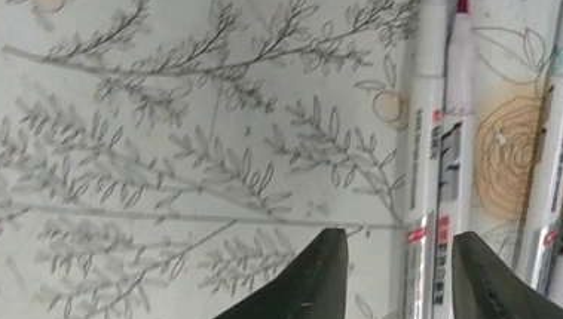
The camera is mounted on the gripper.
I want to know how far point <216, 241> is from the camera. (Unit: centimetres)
around 20.9 cm
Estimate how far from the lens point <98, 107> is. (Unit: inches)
around 8.0 in
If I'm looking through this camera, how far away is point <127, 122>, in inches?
around 8.0 in
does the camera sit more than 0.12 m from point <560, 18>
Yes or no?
yes
